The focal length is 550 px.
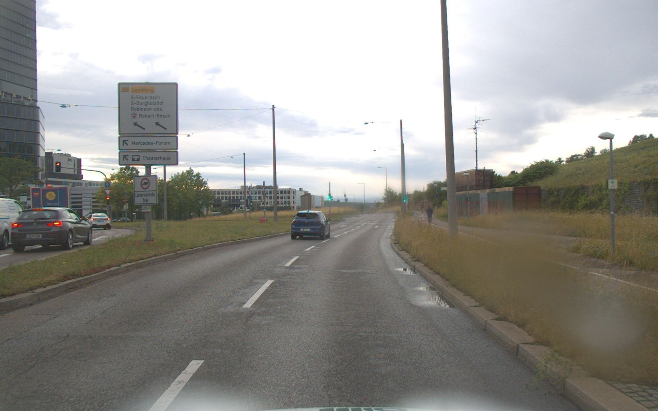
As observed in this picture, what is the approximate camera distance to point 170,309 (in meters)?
7.75

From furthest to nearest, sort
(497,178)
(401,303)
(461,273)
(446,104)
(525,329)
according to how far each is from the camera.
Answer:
(497,178), (446,104), (461,273), (401,303), (525,329)

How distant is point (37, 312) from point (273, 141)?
51.7 meters

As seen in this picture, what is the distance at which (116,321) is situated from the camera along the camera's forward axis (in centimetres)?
702

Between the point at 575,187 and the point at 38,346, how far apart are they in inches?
1937

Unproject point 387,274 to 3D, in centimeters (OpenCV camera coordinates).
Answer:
(115, 151, 1206)

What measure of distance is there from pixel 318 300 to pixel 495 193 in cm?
4983

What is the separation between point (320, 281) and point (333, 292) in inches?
53.8

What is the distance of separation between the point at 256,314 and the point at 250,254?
30.3 ft

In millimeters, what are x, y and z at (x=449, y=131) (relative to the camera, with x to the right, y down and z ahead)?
(4773, -2776, 22859)

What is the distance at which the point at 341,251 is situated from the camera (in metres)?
18.6

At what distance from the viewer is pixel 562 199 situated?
164ft

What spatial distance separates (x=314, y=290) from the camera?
989cm

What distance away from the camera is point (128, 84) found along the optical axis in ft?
64.9

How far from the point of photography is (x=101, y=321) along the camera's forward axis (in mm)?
6993

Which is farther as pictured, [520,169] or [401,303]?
[520,169]

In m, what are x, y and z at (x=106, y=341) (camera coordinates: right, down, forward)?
(-2.46, 1.43, 5.97)

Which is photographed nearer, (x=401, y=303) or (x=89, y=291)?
(x=401, y=303)

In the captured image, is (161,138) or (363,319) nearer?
(363,319)

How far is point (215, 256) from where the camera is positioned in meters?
16.1

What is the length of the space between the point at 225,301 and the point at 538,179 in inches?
2156

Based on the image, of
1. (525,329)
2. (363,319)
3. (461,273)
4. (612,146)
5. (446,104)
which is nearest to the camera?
(525,329)

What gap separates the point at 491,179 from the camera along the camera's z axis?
62740mm
